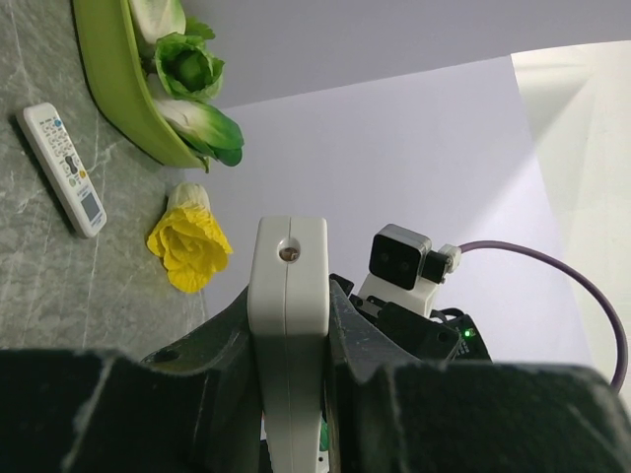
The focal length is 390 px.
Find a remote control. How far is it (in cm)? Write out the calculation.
Pixel: (40, 122)
Opposite edges: (32, 107), (98, 231)
Apparent span = sqrt((98 - 32)^2 + (231 - 107)^2) = 140 px
True span: about 12.9 cm
Depth = focal length * true span / apparent span = 390 * 12.9 / 140 = 35.9 cm
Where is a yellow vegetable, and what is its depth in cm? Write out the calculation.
Pixel: (189, 240)
Opposite edges: (158, 256), (215, 220)
Apparent span = sqrt((215 - 158)^2 + (256 - 220)^2) = 67 px
True span: about 10.8 cm
Depth = focal length * true span / apparent span = 390 * 10.8 / 67 = 62.9 cm
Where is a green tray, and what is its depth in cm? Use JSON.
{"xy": [114, 74], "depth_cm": 48.2}
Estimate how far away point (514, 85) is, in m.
1.008
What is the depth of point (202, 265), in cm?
67.8
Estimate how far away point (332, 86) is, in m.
0.986
